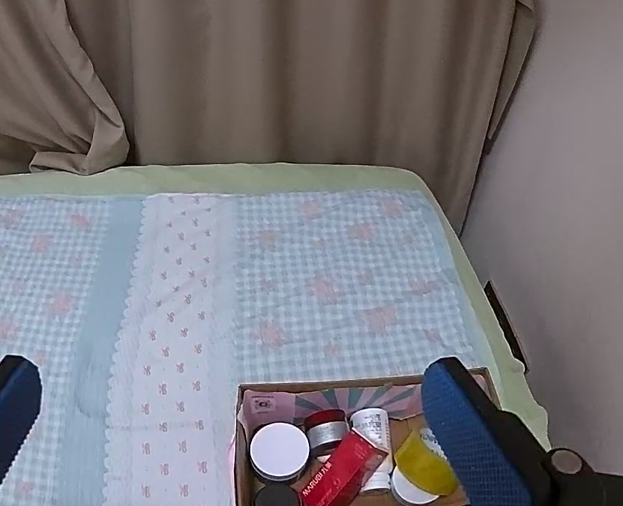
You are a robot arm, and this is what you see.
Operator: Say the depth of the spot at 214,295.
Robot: 717 mm
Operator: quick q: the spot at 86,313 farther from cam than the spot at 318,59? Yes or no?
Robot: No
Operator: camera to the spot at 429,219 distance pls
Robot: 877 mm
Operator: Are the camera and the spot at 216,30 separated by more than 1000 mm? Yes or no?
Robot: No
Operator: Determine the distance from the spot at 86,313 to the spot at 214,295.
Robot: 210 mm
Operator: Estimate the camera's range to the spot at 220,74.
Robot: 903 mm
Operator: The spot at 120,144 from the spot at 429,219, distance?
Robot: 665 mm
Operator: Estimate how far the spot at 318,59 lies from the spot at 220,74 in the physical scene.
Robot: 212 mm
